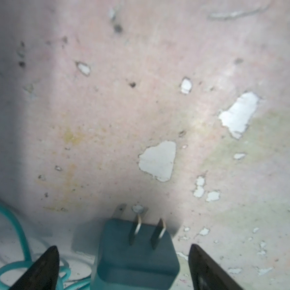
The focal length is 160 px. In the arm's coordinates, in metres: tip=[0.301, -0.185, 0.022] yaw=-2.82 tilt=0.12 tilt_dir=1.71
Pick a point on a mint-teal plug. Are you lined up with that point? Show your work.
Mint-teal plug: pixel (135, 259)
Spot straight below the gripper: (123, 234)
Gap right in the image ≈ 0.006 m
Gap up in the image ≈ 0.014 m, ignoring height (the point only appears below the landing spot because of the viewpoint)
Image right, in the arm's axes = (cos(yaw), sin(yaw)) = (cos(-2.82), sin(-2.82)) = (-0.949, -0.316)
Image up, in the arm's axes = (-sin(yaw), cos(yaw)) = (0.316, -0.949)
Move = gap right · image right + gap up · image up = 0.006 · (-0.949, -0.316) + 0.014 · (0.316, -0.949) = (-0.001, -0.015) m
Goal = tip + move = (0.301, -0.185) + (-0.001, -0.015) = (0.300, -0.200) m
Length of the move = √((-0.001)² + (-0.015)²) = 0.015 m
Lined up (within 0.02 m)? 0.015 < 0.02, so yes
